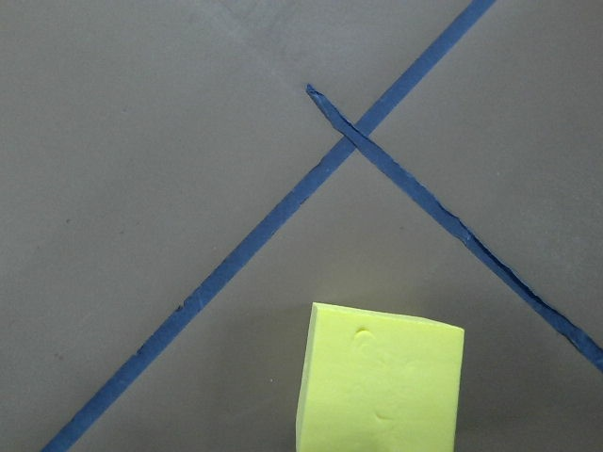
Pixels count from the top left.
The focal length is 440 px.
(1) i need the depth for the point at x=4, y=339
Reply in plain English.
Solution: The point at x=4, y=339 sits 0.229 m from the camera.
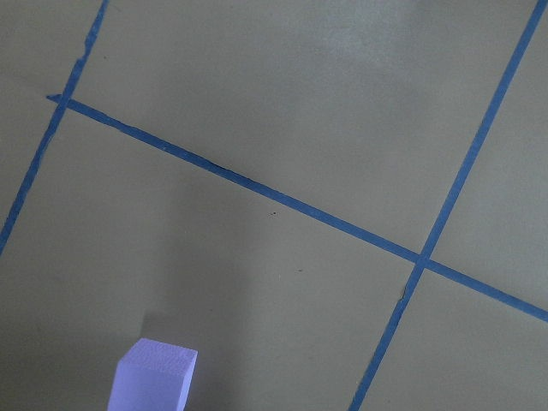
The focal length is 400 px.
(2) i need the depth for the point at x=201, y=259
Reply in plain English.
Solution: The point at x=201, y=259 sits 0.404 m from the camera.
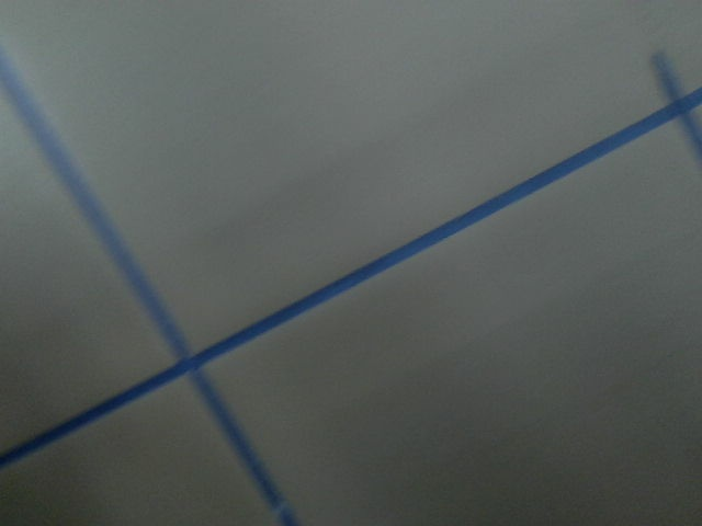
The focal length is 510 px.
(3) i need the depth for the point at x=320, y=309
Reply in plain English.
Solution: The point at x=320, y=309 sits 0.368 m from the camera.
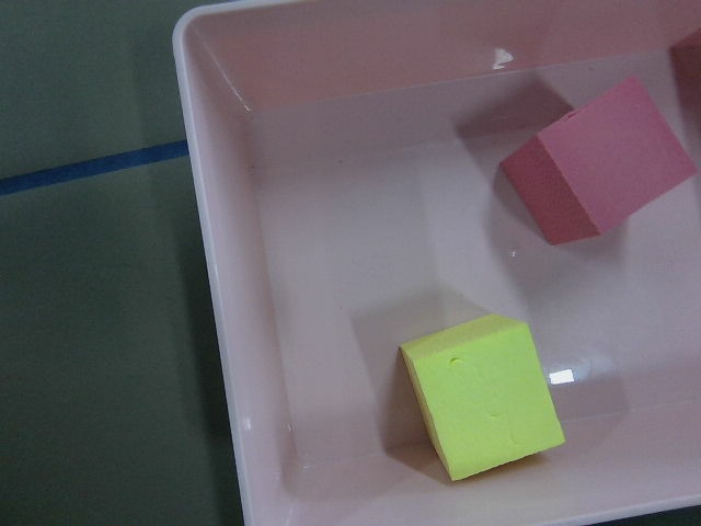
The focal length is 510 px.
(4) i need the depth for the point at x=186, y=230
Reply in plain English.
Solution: The point at x=186, y=230 sits 0.316 m from the camera.
